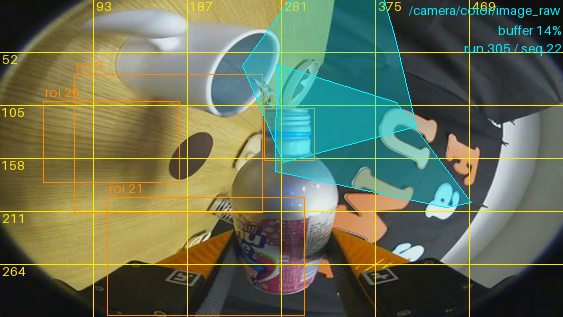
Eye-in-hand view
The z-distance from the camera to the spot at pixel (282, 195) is 3.9 inches.
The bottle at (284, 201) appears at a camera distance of 3.9 inches.
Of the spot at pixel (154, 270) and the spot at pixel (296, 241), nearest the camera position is the spot at pixel (154, 270).
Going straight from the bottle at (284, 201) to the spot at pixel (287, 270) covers 2.4 inches.
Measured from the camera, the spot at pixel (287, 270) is 4.5 inches away.
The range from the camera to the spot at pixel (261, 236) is 4.2 inches.
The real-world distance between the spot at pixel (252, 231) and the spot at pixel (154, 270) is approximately 2.4 inches.
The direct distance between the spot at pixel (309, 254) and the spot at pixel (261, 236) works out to 1.4 inches.
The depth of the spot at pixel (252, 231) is 4.2 inches.
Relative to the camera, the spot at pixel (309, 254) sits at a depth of 4.5 inches.
